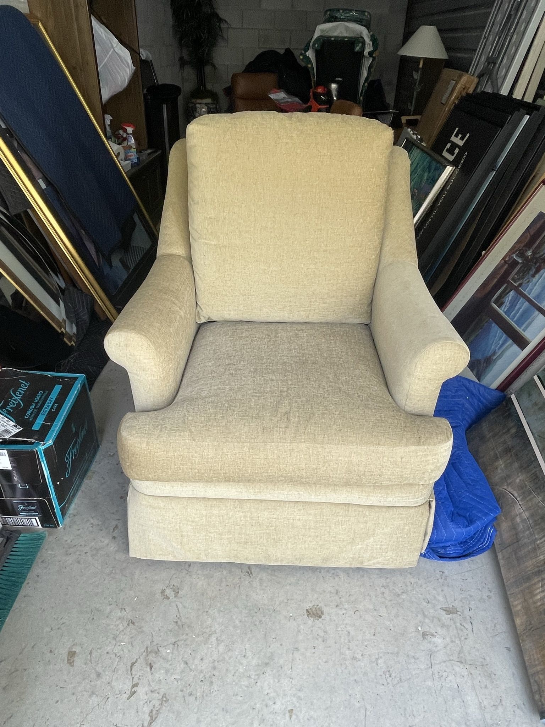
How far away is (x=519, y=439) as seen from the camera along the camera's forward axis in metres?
1.40

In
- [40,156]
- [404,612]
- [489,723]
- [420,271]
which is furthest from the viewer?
[420,271]

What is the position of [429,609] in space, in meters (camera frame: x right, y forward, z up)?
(0.38, 1.24, -0.60)

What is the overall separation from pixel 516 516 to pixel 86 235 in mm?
1856

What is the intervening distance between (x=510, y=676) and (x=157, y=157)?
10.9 ft

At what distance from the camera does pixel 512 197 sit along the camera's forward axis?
2062 mm

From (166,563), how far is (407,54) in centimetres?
367

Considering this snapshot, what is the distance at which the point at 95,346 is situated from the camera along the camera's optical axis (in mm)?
2143

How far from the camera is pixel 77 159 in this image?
2.16 metres

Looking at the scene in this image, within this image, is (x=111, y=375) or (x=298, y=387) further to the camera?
(x=111, y=375)

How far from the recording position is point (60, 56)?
2.18 meters

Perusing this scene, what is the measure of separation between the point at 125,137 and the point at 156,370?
2365mm

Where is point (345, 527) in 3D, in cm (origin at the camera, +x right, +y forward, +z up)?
(18, 124, -40)

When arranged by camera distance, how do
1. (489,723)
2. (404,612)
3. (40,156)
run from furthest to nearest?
(40,156) → (404,612) → (489,723)

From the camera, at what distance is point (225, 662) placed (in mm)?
1120

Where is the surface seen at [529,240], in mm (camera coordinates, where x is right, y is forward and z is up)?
(885, 1734, 422)

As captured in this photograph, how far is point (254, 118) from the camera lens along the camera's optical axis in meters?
1.40

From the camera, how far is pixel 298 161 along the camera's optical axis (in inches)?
55.4

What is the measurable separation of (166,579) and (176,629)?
5.4 inches

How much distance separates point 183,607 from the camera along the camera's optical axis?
1.23 m

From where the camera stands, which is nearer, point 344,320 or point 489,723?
point 489,723

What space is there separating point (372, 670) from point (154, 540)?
0.59 m

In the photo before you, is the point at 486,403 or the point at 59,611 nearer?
the point at 59,611
